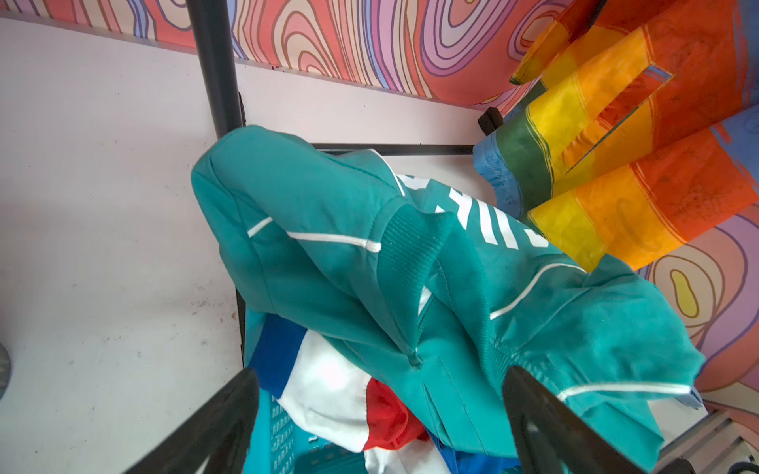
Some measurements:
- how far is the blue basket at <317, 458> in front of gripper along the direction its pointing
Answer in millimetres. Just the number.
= 81
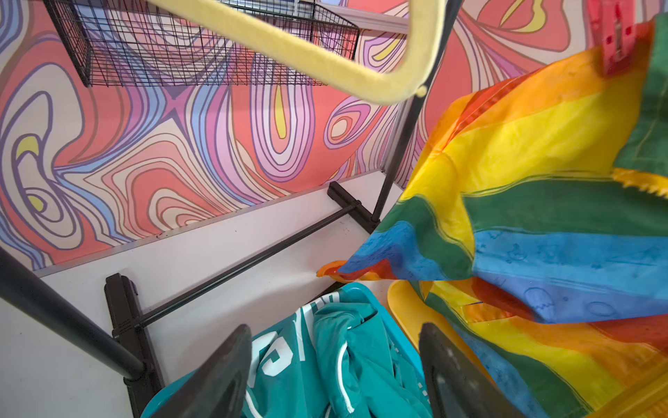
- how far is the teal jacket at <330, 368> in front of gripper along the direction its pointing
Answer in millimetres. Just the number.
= 99
